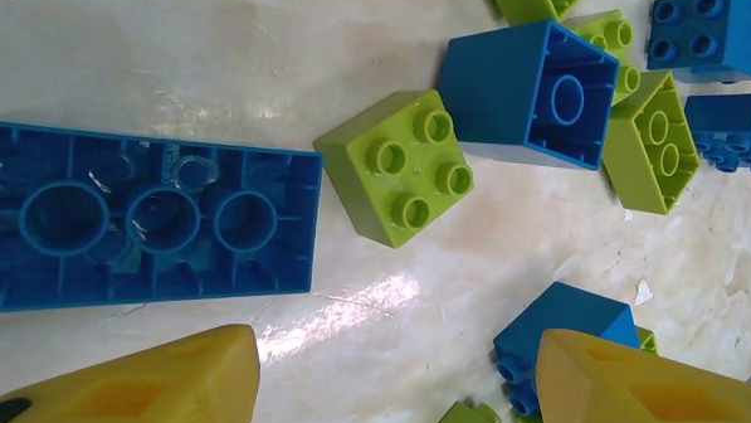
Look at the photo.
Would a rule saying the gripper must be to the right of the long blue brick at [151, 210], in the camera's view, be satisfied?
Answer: yes
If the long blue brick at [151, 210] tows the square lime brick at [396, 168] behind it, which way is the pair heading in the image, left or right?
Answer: left
